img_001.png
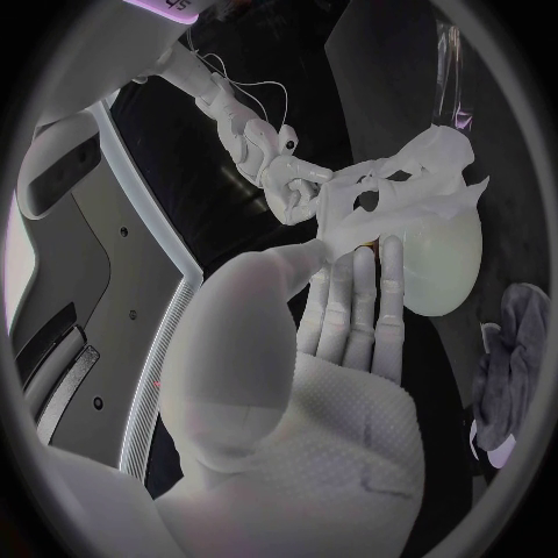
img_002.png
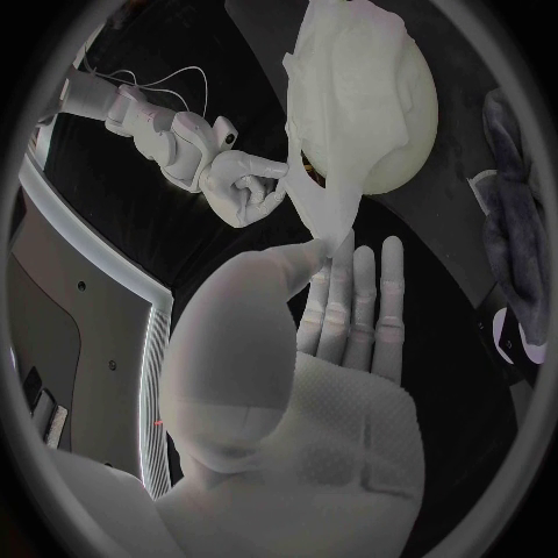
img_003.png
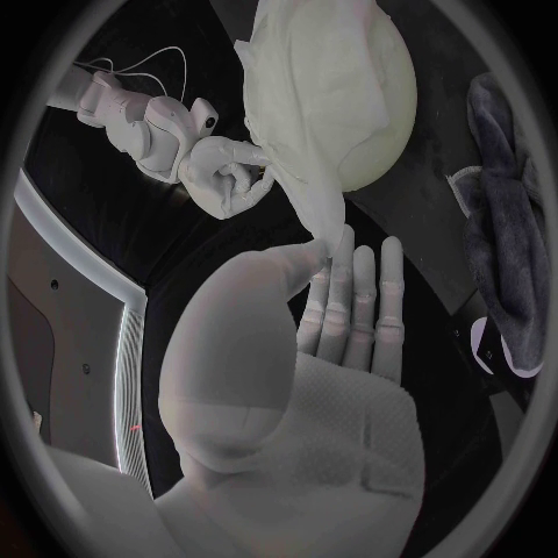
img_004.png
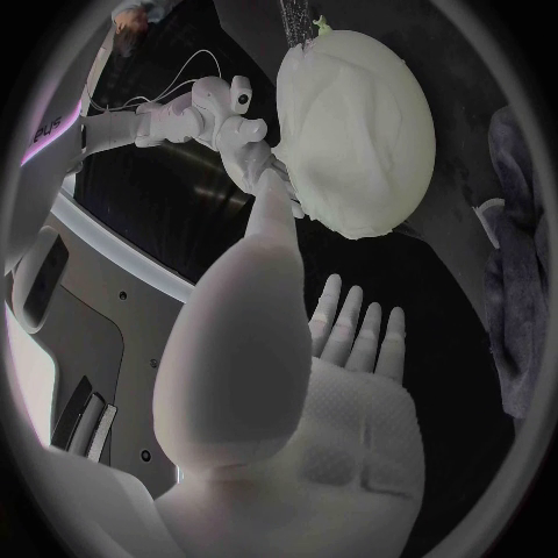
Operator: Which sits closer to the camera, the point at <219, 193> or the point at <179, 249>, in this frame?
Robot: The point at <219, 193>.
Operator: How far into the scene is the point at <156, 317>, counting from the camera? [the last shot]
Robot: 112.7 centimetres.
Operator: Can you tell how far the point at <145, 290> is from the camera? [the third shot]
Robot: 122.2 centimetres.
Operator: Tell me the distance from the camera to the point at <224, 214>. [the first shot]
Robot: 128.3 centimetres.
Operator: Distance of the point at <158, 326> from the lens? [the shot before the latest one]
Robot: 103.2 centimetres.
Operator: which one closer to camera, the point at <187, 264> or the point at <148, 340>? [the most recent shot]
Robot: The point at <148, 340>.
